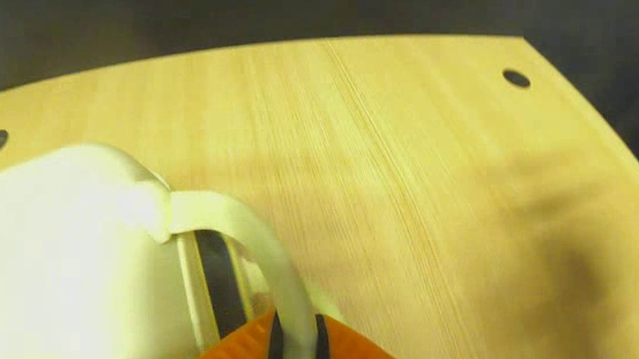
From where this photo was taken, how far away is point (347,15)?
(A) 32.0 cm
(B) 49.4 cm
(B) 49.4 cm
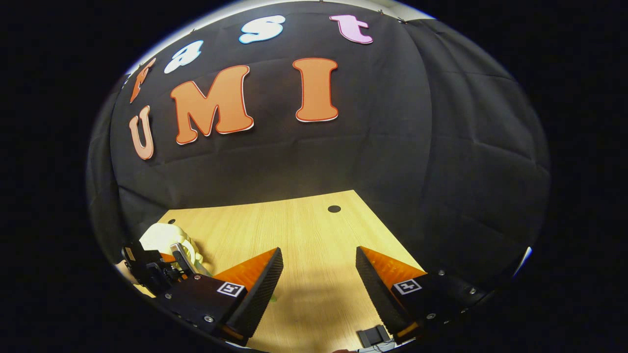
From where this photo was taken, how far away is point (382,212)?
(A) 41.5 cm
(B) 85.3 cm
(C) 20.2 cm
(B) 85.3 cm
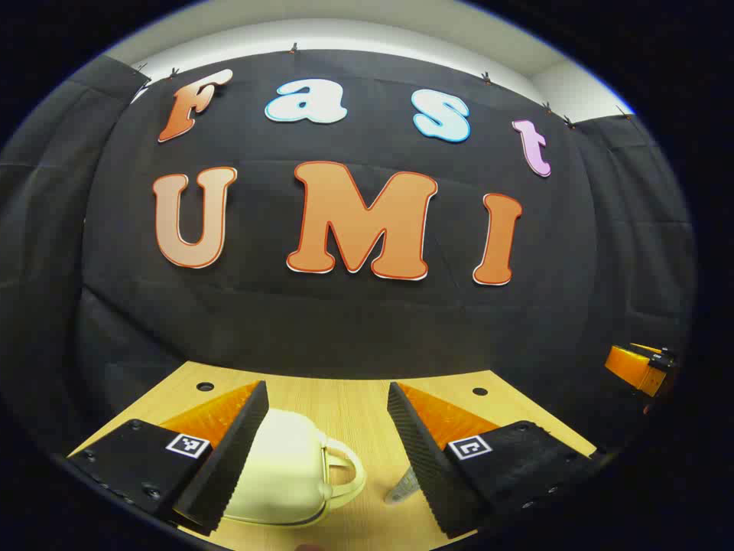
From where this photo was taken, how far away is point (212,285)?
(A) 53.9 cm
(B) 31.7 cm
(A) 53.9 cm
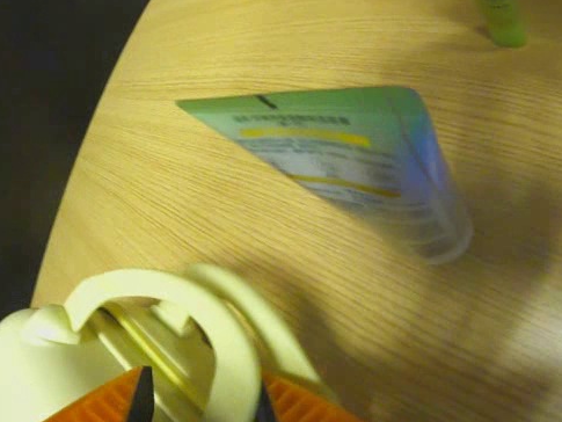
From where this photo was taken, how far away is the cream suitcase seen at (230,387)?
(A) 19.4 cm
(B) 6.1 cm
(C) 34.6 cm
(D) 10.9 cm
(D) 10.9 cm
